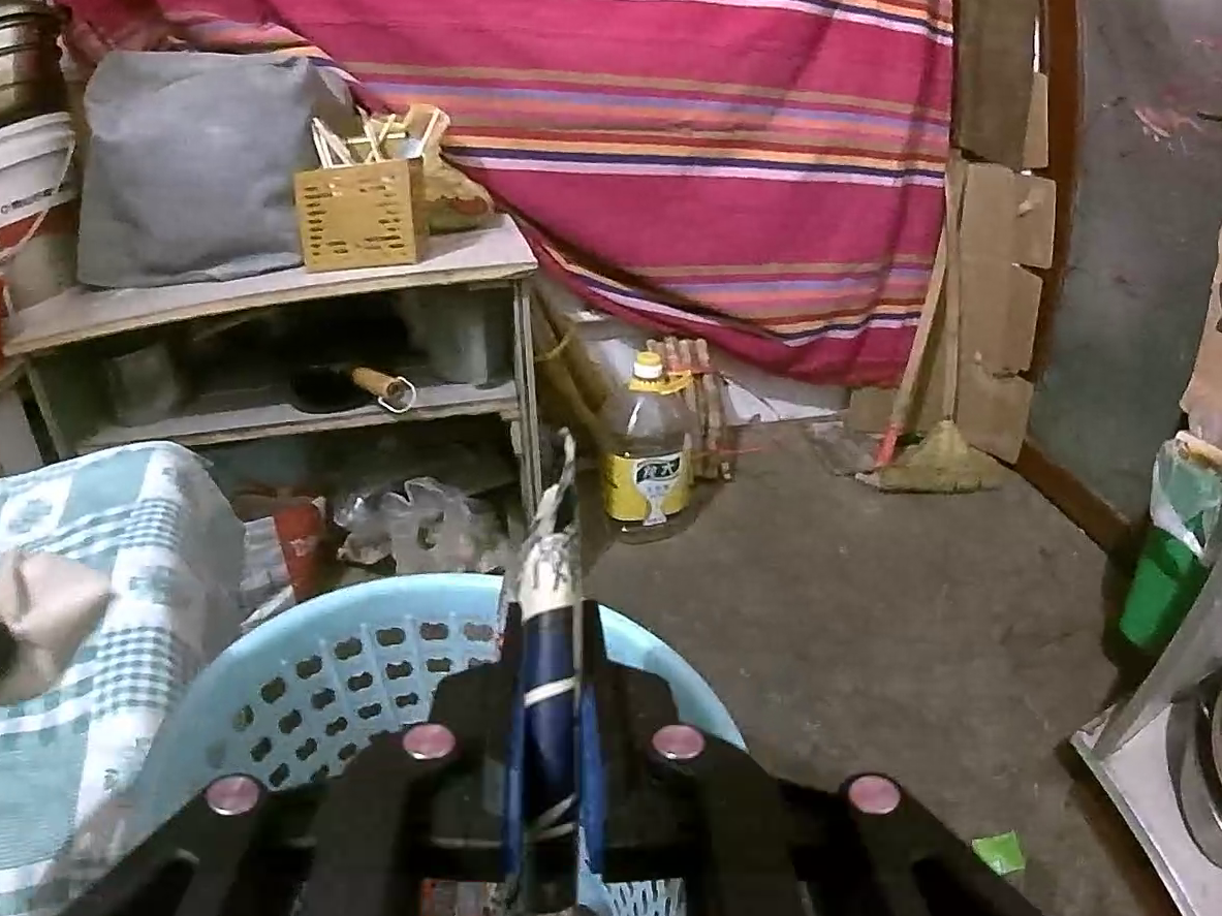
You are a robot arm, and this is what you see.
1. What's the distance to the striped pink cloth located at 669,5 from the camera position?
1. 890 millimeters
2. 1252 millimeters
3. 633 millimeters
1
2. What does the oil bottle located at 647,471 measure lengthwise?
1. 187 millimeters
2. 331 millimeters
2
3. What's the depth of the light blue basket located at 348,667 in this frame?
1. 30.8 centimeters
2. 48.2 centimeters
1
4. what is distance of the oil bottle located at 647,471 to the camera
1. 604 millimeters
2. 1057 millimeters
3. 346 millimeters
2
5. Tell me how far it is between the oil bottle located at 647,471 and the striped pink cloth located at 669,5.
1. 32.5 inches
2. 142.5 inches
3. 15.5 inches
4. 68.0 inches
1
